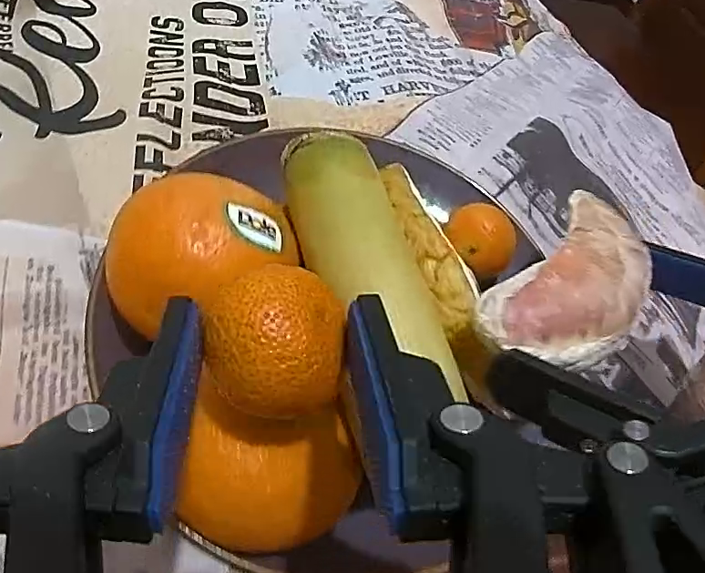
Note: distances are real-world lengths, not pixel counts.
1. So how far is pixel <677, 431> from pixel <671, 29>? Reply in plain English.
Just about 2.308 m.
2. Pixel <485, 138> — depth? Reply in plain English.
0.304 m or so.
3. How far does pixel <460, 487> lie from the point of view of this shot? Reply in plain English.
0.074 m.
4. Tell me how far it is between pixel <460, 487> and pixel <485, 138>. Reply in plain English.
That's roughly 0.261 m.
